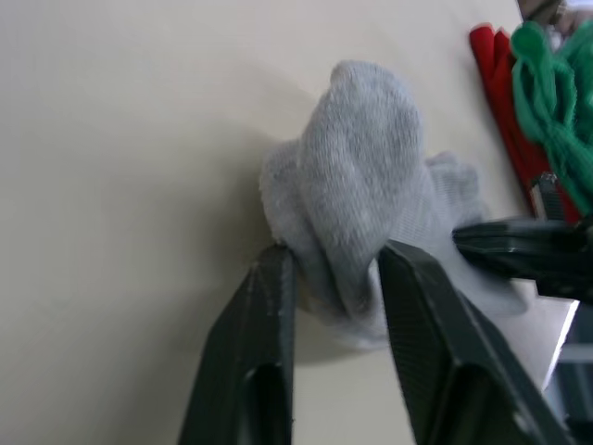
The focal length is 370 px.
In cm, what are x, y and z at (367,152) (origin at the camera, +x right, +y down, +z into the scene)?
(1.7, -1.7, 8.8)

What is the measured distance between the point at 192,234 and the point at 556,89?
0.331 m

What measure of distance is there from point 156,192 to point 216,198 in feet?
0.056

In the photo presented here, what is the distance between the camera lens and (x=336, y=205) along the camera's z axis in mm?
83

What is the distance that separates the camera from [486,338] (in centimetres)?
6.1

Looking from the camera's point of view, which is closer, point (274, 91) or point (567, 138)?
point (274, 91)

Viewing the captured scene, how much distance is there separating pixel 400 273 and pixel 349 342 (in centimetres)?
3.9

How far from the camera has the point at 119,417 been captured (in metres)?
0.080

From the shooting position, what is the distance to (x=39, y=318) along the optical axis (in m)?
0.075

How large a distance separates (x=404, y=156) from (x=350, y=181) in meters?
0.017

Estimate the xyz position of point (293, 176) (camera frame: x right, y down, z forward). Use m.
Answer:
(-0.001, -0.011, 0.089)

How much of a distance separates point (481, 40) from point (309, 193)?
1.150 ft

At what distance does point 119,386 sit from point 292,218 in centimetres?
5.5

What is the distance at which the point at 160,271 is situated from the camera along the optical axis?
0.300 ft

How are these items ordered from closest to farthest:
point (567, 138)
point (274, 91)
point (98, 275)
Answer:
1. point (98, 275)
2. point (274, 91)
3. point (567, 138)

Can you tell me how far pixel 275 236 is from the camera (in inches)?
3.51

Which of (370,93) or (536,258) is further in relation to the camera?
(536,258)

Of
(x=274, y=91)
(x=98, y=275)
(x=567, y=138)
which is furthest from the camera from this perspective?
(x=567, y=138)

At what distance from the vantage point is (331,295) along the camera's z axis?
93 millimetres

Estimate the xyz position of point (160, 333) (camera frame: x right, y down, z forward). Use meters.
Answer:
(-0.033, 0.027, 0.089)

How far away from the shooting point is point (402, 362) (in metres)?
0.075

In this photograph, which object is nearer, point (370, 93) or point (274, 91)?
point (370, 93)

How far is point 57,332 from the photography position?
0.076 m
